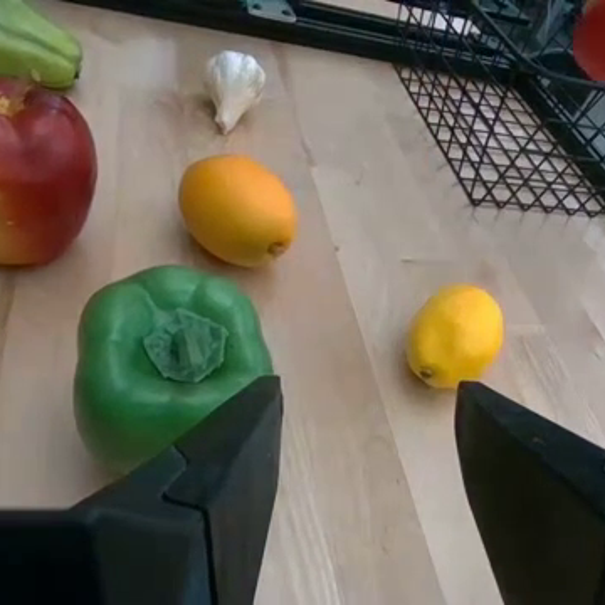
1. Question for the scene: gripper goes 0.4m ahead in its facing direction — is the lemon at [457, 326] still beyond it? Yes or no?
no
2. Given the gripper's current pointing direction, how far ahead of the fingertips is the green pepper (metres)?
About 0.080m.
3. Can you see if the lemon at [457, 326] is left of the fingertips? Yes or no?
no
4. I need to line up with the green pepper. How far sideways (metres)?
My estimate is 0.063m to the left.
